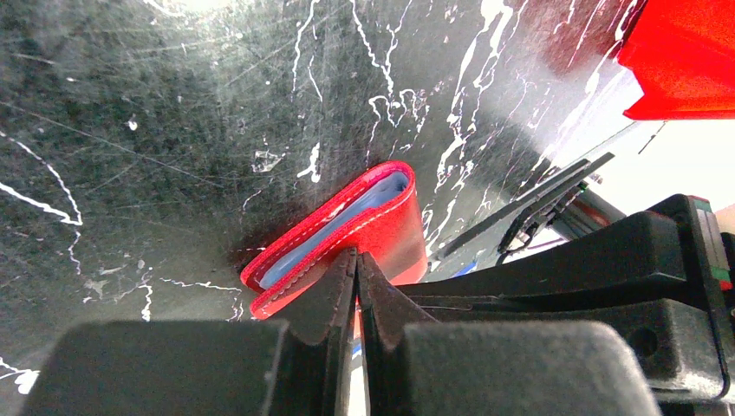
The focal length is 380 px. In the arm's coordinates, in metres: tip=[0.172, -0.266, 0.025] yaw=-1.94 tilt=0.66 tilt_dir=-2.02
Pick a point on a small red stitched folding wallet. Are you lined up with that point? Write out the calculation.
Small red stitched folding wallet: pixel (368, 218)
Spot straight below the gripper: (333, 231)
Error right in the image ≈ 0.008 m
Error up in the image ≈ 0.019 m
Image right, in the arm's axes = (cos(yaw), sin(yaw)) = (cos(-1.94), sin(-1.94)) = (-0.361, -0.933)
Image up, in the arm's axes = (-sin(yaw), cos(yaw)) = (0.933, -0.361)
Move = error right * image right + error up * image up = 0.008 * (-0.361, -0.933) + 0.019 * (0.933, -0.361) = (0.015, -0.014) m
Goal = tip + move = (0.172, -0.266) + (0.015, -0.014) = (0.187, -0.280) m
Distance to move = sqrt(0.015^2 + (-0.014)^2) = 0.021 m
Lined up (within 0.02 m)? 0.021 >= 0.02, so no
